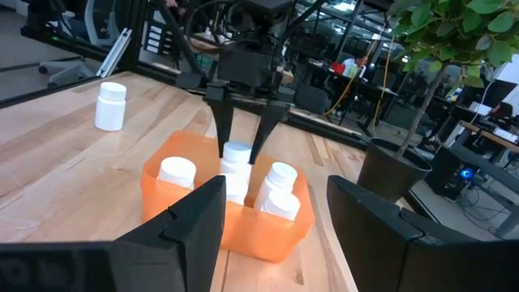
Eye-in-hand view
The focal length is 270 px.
depth at the orange basket at pixel <262, 235> (inches): 10.9
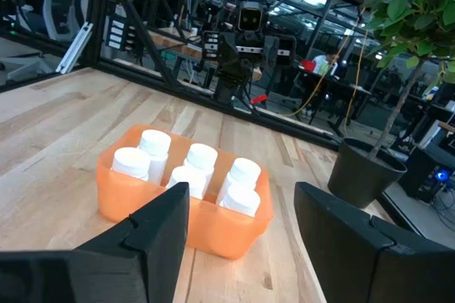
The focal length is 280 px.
depth at the bottle at pixel <131, 162> (inches): 10.2
